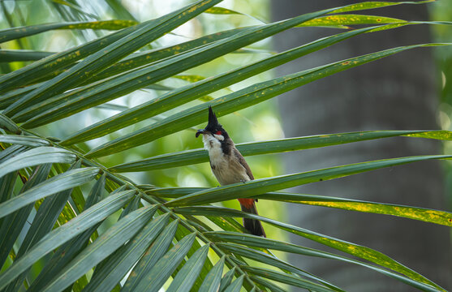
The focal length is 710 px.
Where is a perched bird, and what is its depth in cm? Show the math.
Position in the image: (229, 166)
Edge pixels: (209, 106), (263, 236)
Size in pixels = sqrt((263 - 209)^2 + (236 - 106)^2) = 141 px
Physical size: about 21.3 cm
Distance from the camera = focal length * physical size / size in pixels = 710 * 21.3 / 141 = 107.3 cm
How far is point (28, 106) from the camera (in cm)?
79.4
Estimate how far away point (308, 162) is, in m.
1.24
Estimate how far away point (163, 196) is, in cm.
76.3
